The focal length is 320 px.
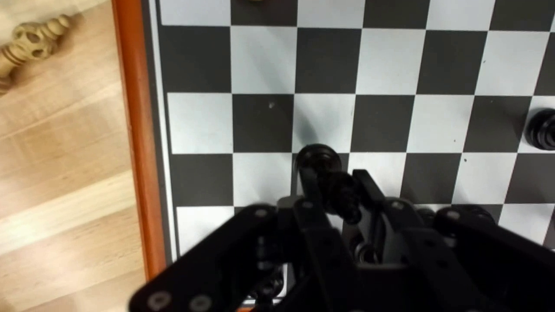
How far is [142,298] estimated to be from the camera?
0.259 ft

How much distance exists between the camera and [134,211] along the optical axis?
24.0 cm

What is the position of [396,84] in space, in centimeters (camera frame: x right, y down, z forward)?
(7.4, -4.5, 20.0)

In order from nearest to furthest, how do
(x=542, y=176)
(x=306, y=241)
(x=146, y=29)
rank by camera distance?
1. (x=306, y=241)
2. (x=146, y=29)
3. (x=542, y=176)

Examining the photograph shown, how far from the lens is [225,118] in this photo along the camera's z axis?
20.2 centimetres

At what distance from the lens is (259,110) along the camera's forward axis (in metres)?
0.201

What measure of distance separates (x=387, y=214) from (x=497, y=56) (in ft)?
0.485

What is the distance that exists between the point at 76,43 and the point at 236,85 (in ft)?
0.352

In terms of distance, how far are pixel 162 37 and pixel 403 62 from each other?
0.145m

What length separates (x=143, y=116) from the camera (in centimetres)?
20.9

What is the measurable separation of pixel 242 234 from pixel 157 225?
0.496 ft

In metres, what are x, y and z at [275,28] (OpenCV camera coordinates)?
(-0.002, -0.075, 0.186)

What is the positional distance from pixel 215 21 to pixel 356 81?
9.2 centimetres

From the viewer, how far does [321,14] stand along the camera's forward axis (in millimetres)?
185

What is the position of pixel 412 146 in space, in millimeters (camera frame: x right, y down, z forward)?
(90, -7, 214)

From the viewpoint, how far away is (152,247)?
0.241m

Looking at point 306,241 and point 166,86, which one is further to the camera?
point 166,86

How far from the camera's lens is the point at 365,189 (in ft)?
0.478

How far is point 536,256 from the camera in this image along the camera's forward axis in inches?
3.84

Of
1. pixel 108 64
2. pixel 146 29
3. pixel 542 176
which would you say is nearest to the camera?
pixel 146 29

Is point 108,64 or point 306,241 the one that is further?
point 108,64

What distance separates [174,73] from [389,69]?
13.2 cm

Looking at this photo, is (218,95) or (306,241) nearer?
(306,241)
